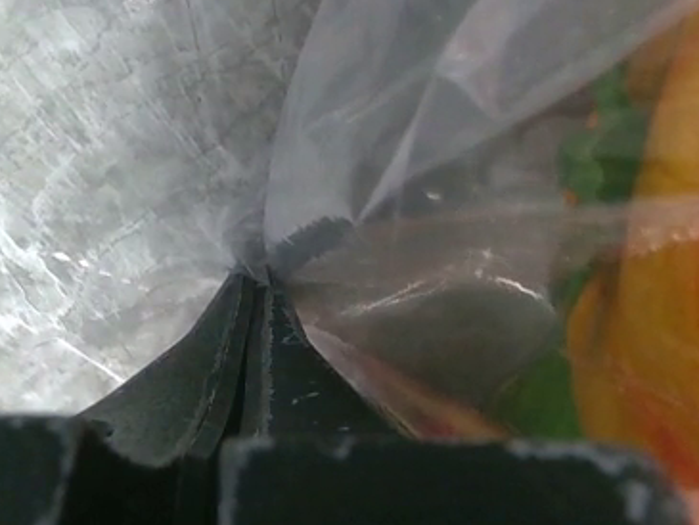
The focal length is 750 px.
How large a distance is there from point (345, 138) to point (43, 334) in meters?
0.09

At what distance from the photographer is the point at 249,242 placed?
0.468 ft

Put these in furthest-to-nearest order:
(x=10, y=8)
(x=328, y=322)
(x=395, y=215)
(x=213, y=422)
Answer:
(x=328, y=322)
(x=395, y=215)
(x=10, y=8)
(x=213, y=422)

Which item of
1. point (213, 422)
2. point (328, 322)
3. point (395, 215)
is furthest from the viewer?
point (328, 322)

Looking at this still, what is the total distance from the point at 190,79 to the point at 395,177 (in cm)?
3.6

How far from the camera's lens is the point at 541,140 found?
115 millimetres

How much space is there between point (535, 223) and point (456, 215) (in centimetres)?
1.3

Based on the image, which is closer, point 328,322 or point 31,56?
point 31,56

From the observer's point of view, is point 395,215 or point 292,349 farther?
point 395,215

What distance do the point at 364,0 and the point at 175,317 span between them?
0.09 metres

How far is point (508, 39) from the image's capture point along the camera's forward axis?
104 millimetres

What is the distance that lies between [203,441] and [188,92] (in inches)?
2.51

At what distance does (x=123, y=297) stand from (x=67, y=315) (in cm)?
1.4

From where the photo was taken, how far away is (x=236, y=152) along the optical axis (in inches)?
4.97

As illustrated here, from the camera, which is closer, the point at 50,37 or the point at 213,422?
the point at 213,422

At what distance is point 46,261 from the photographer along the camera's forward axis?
0.14 metres

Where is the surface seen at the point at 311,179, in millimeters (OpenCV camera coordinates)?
(-7, -14, 125)

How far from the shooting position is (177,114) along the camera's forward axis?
4.73 inches

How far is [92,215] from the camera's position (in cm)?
13.6

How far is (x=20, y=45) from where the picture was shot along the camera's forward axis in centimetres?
10.9

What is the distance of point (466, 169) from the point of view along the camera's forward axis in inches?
4.73

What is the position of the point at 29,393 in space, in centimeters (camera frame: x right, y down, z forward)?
(-7.8, 3.2, 17.8)

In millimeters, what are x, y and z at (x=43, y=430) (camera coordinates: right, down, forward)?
(-14, 8, 34)
